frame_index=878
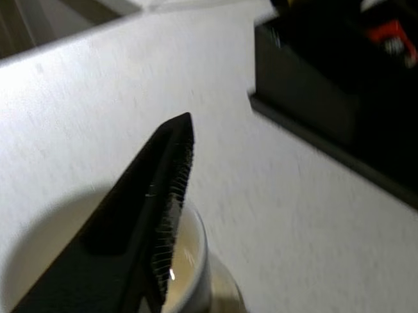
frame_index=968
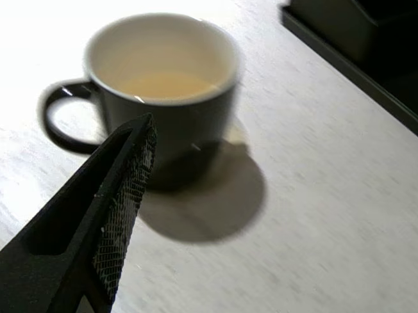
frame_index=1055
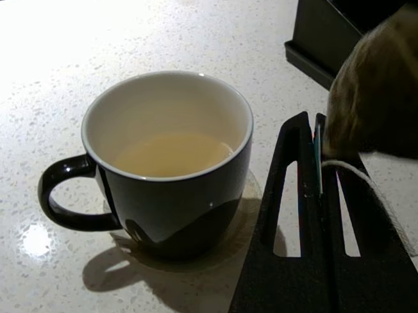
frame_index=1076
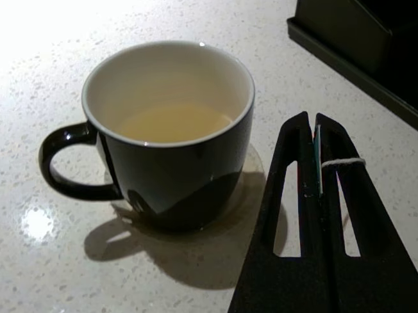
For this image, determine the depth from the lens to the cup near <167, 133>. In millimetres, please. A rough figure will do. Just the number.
257
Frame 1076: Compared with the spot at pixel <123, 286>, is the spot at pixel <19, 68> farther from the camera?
Yes.
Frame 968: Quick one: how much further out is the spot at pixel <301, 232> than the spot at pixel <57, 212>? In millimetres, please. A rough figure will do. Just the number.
191
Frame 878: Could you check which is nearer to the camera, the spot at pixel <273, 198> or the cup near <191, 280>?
cup near <191, 280>
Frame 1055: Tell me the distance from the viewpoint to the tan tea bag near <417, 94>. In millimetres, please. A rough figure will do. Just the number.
81
